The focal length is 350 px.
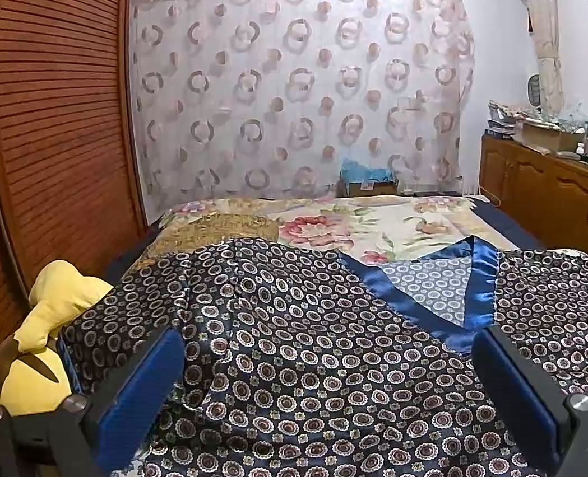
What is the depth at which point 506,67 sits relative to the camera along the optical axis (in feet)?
6.196

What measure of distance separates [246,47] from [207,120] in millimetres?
520

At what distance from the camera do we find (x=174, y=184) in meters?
2.195

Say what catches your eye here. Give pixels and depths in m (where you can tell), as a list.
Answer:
- floral cover (366, 221): 1.330 m
- slatted wooden wardrobe (24, 126)
- blue V-neck band (478, 294)
- yellow plush toy (41, 344)

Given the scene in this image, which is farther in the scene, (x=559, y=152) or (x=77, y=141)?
(x=559, y=152)

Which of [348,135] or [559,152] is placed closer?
[559,152]

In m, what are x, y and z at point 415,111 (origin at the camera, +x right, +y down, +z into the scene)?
(0.771, -0.820, 2.015)

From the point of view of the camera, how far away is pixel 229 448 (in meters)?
0.216

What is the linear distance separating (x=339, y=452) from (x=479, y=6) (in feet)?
8.552

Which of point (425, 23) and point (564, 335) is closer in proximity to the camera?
point (564, 335)

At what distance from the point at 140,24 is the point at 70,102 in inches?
55.97

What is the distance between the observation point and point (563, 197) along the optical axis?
1329 millimetres

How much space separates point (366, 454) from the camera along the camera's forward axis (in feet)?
0.666

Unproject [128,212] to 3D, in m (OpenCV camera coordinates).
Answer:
(-0.633, -0.094, 1.202)

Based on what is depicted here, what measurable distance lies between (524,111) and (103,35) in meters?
2.291

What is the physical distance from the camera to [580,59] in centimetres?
133.7

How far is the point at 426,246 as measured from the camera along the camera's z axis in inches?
43.33

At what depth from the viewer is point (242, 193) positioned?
7.308 ft
